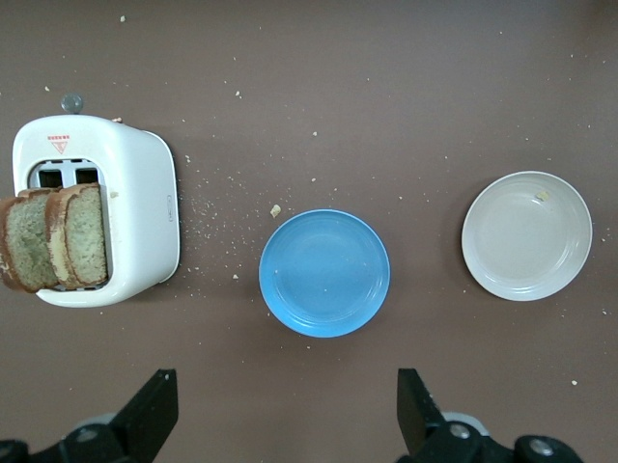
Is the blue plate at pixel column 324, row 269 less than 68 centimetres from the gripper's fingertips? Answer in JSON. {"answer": true}
